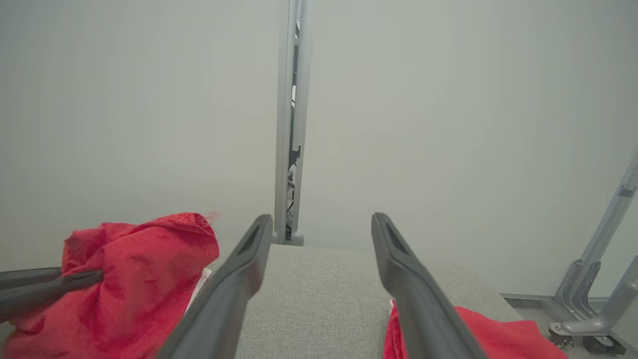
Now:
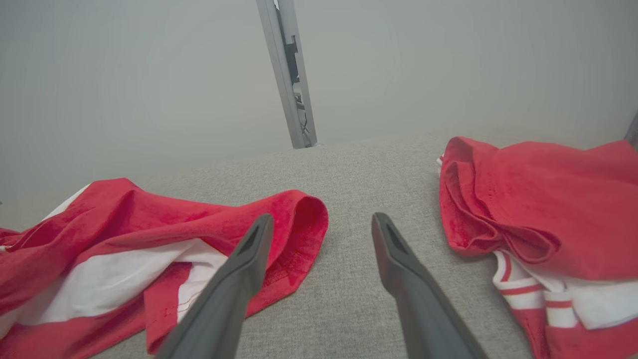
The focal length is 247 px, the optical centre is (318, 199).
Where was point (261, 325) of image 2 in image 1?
out of view
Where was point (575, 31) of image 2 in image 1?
[521, 193]
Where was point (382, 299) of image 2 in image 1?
out of view
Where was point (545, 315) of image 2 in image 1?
out of view
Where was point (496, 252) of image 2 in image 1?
out of view
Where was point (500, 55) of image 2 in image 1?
[460, 198]
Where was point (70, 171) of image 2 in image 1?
[47, 195]
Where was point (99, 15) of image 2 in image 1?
[140, 82]
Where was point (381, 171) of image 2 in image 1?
[344, 296]
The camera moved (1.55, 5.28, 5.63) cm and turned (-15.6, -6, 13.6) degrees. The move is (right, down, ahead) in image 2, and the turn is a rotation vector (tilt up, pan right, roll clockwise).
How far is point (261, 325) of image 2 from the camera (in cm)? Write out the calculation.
Match in image 1: out of view, so can't triangulate
Depth by eye ≈ 15.1 cm
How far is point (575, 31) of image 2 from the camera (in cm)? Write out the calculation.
Match in image 1: (521, 193)
Lens distortion: too large to triangulate
Depth by eye ≈ 53.0 cm
